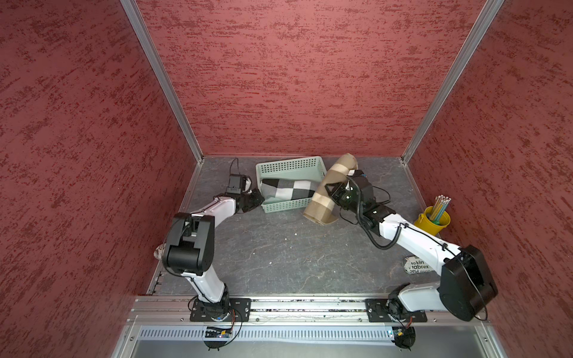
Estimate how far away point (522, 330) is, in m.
0.635
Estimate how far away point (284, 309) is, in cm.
77.0
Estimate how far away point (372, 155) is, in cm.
127.2
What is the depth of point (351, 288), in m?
0.806
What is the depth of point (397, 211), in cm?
101.8
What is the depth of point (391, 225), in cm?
56.7
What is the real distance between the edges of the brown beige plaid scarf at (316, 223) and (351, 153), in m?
0.321
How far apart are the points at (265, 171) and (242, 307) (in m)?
0.614
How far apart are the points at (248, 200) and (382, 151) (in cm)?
83.4
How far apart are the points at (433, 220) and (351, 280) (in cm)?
41.8
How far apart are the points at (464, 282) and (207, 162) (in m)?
1.178
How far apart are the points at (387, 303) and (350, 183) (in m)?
0.465
